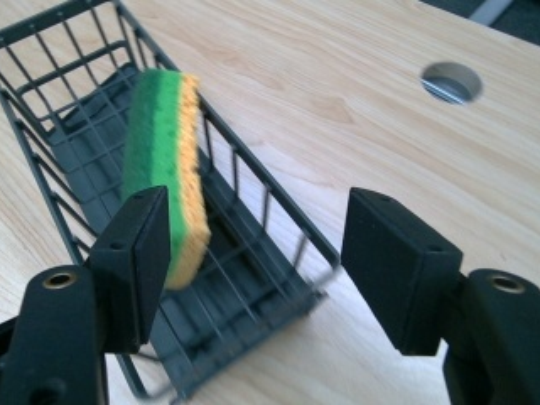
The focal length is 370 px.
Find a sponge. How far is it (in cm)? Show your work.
Pixel: (161, 142)
Endpoints: (124, 182), (198, 175)
Apparent size = √((198 − 124)² + (182 − 175)²) = 74 px
Physical size ≈ 3.5 cm
Distance = focal length × physical size ÷ apparent size = 370 × 3.5 ÷ 74 = 17.5 cm
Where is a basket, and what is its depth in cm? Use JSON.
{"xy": [232, 313], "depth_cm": 20.8}
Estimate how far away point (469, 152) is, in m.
0.280
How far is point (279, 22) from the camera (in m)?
0.364
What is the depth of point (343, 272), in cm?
24.4
